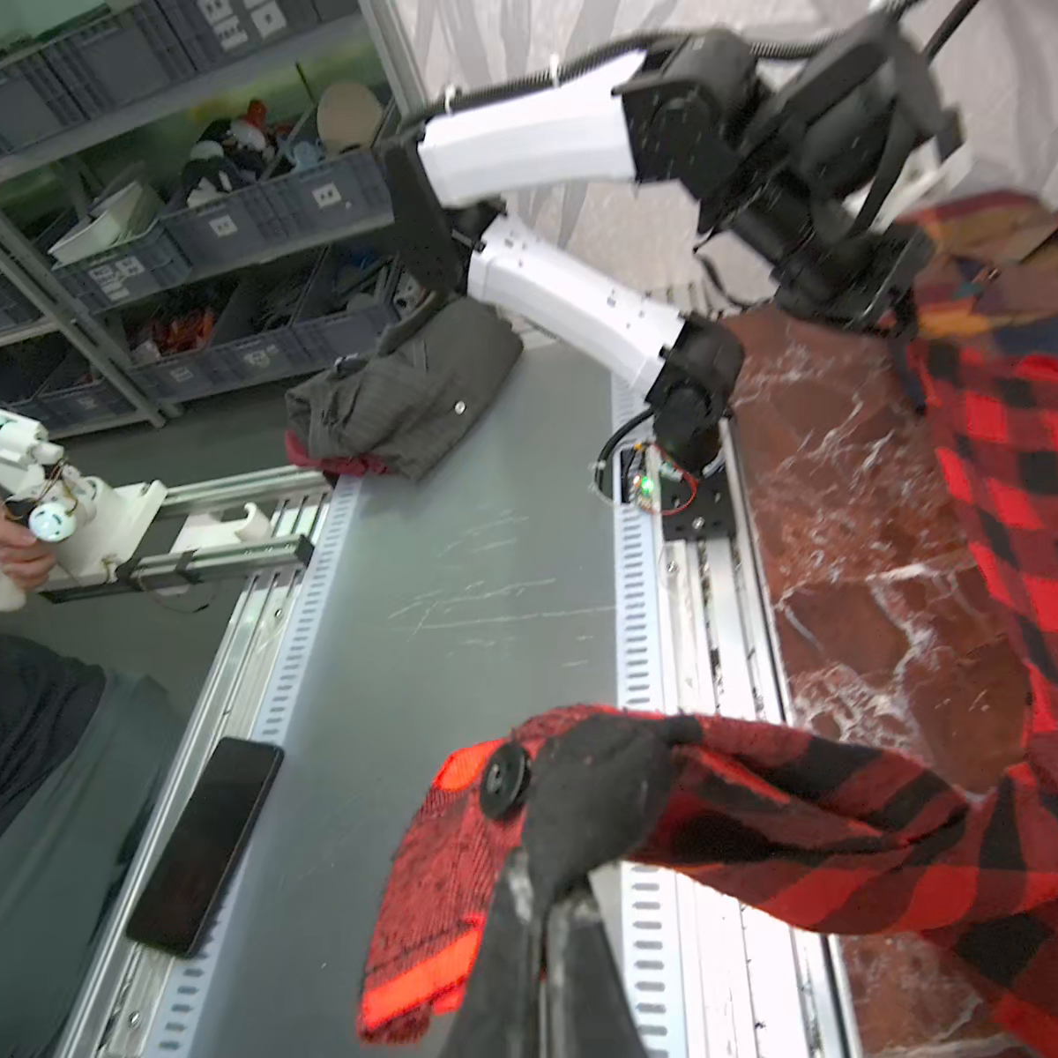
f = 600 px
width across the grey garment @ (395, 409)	0.143 m
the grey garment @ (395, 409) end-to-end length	0.316 m
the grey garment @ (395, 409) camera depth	0.733 m
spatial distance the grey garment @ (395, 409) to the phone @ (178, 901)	0.508 m
